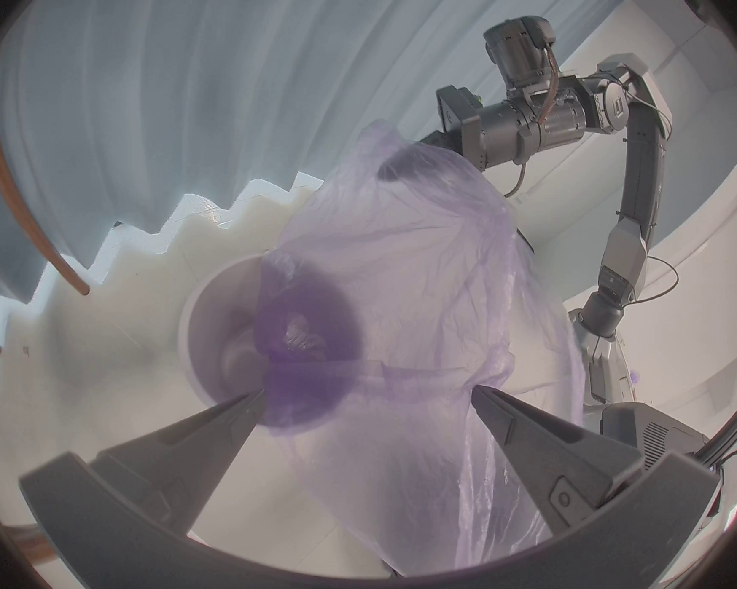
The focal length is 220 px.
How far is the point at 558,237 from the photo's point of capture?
149.2 cm

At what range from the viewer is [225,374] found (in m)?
0.36

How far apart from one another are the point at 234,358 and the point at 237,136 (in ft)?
1.54

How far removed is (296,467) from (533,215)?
7.625 ft

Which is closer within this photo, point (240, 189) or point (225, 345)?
point (225, 345)

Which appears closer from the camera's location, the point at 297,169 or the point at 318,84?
the point at 318,84

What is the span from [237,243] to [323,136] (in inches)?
17.51

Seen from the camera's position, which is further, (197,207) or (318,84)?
(197,207)

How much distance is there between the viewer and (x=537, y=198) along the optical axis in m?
1.52

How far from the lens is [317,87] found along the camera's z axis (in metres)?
0.39

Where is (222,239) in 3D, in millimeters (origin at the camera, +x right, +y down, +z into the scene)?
(-405, -148, 523)

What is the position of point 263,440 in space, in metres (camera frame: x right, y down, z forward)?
(-0.210, 0.297, 0.368)

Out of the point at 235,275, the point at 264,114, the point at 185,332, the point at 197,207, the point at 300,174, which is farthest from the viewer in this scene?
the point at 300,174

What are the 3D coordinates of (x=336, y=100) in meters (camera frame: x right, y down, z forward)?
(-0.094, -0.576, 0.505)

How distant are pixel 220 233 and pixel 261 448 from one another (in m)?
0.55

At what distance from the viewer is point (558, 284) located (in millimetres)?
1073

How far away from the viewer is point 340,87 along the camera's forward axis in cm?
46.9

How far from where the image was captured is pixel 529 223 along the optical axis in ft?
5.49

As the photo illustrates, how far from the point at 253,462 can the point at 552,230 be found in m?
2.43

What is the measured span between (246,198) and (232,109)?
0.35 meters

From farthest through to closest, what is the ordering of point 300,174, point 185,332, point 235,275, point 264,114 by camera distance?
point 300,174
point 264,114
point 235,275
point 185,332

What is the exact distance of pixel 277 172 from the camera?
607 mm

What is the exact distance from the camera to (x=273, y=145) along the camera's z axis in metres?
0.53
